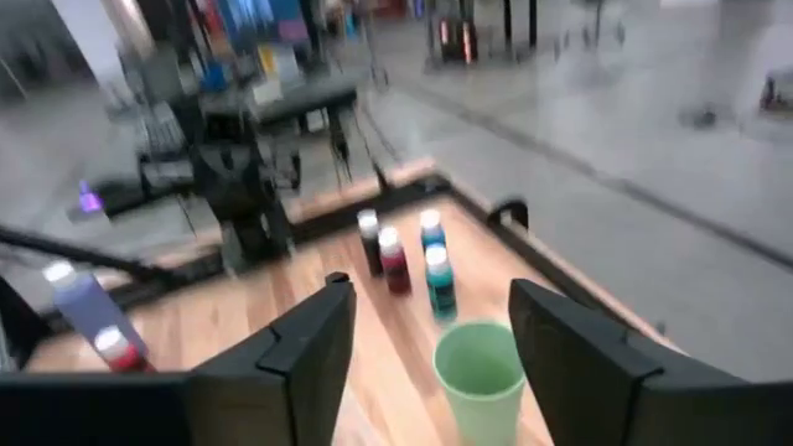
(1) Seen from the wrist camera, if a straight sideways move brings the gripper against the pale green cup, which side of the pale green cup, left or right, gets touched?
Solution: Left
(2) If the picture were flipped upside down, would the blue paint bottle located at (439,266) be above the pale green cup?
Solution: No
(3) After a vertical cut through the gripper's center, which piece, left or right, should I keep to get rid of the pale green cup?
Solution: Left
